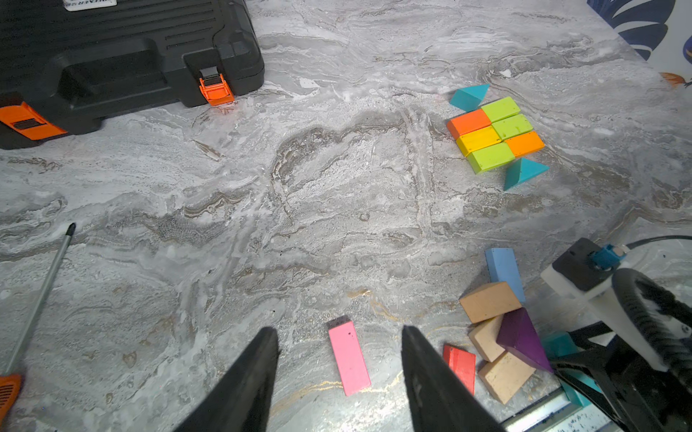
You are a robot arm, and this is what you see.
The segment joining the light blue block @ (501, 258) and the pink block @ (342, 335) has a length of 0.214 m.
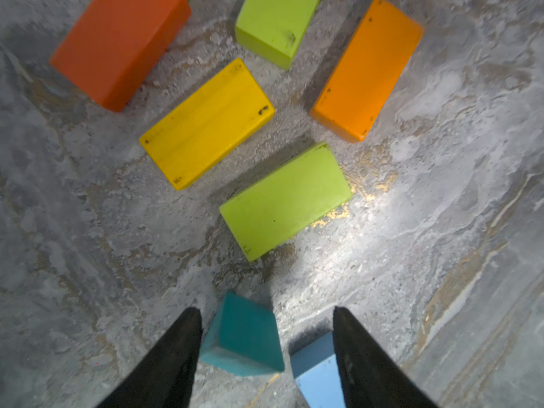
The segment joining the teal block @ (242, 348) and the orange block @ (386, 39) has a length of 0.145 m.
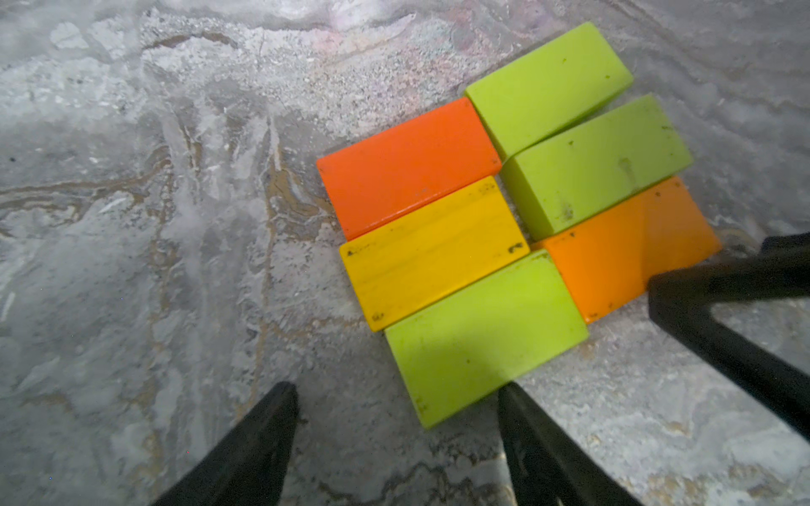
The segment joining the orange block @ (409, 165) and the yellow block @ (417, 259) has a length of 0.030 m.
